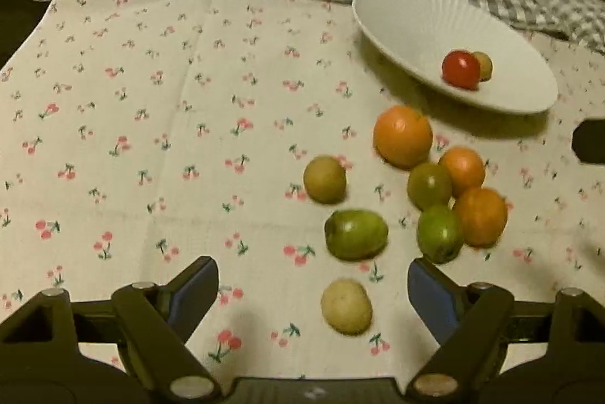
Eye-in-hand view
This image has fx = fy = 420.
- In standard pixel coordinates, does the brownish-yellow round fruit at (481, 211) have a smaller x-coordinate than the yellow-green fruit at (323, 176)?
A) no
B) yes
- A)
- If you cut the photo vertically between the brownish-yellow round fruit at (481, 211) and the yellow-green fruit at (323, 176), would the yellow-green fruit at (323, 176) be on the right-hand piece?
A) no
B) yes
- A)
